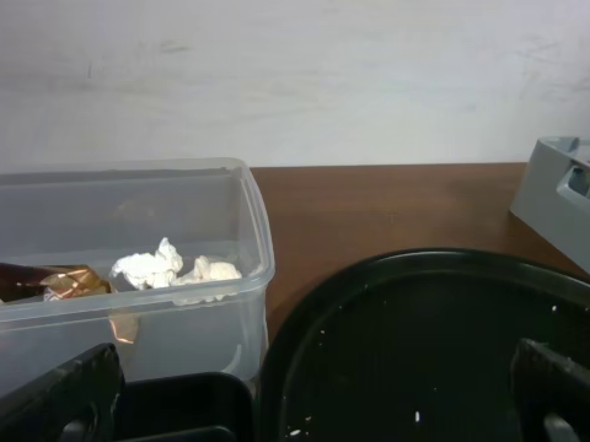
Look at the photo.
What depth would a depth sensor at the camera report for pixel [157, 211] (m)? 0.383m.
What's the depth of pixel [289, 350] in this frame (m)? 0.298m.
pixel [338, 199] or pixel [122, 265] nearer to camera Pixel [122, 265].
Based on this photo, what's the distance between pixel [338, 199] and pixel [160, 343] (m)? 0.357m.
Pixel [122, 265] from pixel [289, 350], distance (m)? 0.162m.
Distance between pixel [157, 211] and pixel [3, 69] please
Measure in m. 0.333m.
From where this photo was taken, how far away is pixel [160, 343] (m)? 0.233m.
